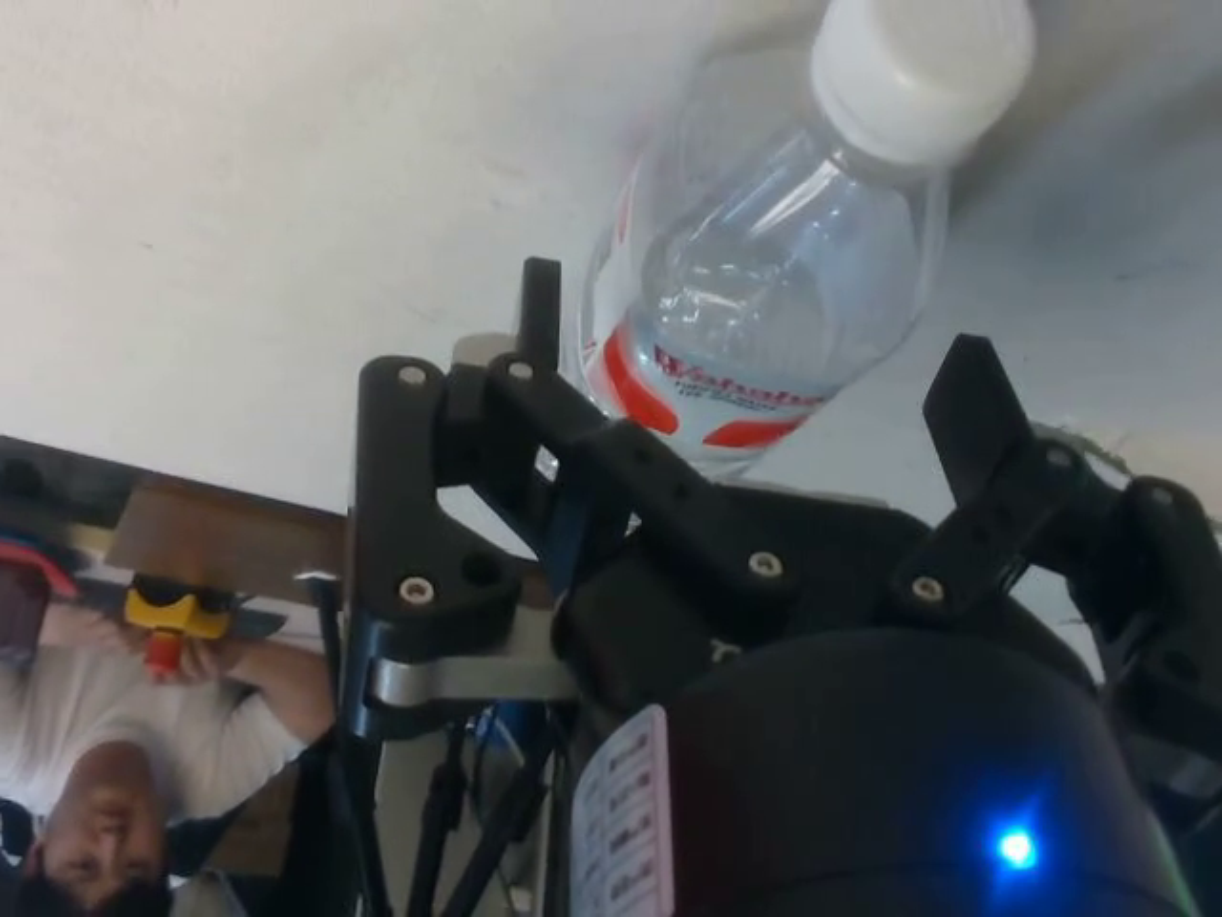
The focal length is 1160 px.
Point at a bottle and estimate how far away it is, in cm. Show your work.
Pixel: (764, 270)
Edges: (652, 141), (936, 269)
Span in pixels = √((936 − 652)² + (269 − 141)²) = 312 px
True span ≈ 6.4 cm
Depth = focal length × true span ÷ span in pixels = 1160 × 6.4 ÷ 312 = 23.8 cm
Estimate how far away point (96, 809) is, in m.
1.69
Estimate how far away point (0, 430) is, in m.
0.58
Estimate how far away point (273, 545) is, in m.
0.94
